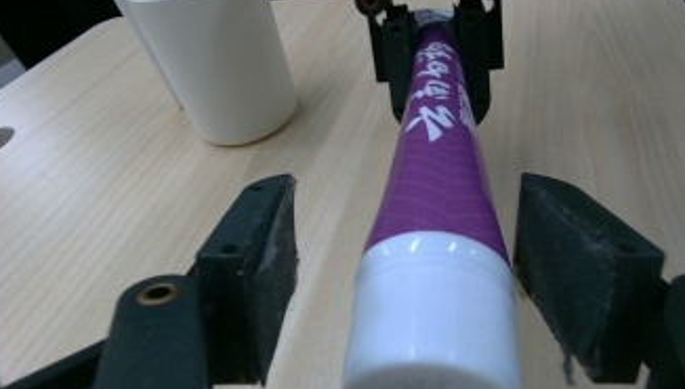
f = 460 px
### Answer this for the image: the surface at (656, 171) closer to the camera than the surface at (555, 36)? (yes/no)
Yes

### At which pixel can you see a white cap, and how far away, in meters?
(436, 326), 0.066 m

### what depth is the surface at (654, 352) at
0.064 m, roughly.

